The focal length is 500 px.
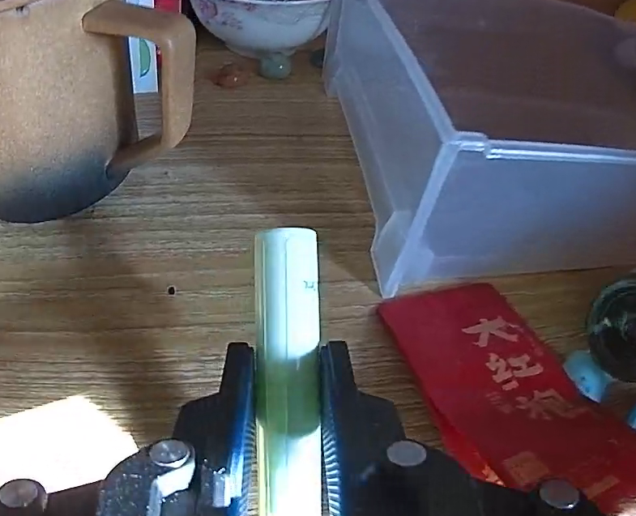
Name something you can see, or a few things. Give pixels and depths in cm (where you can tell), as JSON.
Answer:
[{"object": "pale green tube", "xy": [287, 293], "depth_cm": 11.1}, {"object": "lidded brown mug", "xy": [32, 66], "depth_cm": 13.5}, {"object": "clear plastic bin", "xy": [542, 131]}, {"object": "red packet", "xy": [526, 398], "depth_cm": 15.3}]

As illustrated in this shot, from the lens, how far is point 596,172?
15.7 centimetres

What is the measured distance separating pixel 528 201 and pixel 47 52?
0.173 meters

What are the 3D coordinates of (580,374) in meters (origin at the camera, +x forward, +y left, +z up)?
(0.168, -0.100, -0.045)

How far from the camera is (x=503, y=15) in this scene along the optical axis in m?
0.265

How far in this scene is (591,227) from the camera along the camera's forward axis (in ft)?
0.621

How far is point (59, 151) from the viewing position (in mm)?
166

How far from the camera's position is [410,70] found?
0.158 meters

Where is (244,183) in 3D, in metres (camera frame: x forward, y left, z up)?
(0.226, 0.034, 0.034)

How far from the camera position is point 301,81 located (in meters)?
0.287

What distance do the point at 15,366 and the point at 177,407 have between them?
0.063 m

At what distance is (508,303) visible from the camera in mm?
193

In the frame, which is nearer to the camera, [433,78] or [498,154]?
[498,154]

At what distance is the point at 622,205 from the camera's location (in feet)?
0.584

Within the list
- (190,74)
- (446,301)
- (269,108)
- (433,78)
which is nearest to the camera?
(190,74)

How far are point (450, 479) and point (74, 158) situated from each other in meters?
0.170

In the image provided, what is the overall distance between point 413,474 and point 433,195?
0.326 ft

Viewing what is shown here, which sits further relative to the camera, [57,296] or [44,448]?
[57,296]
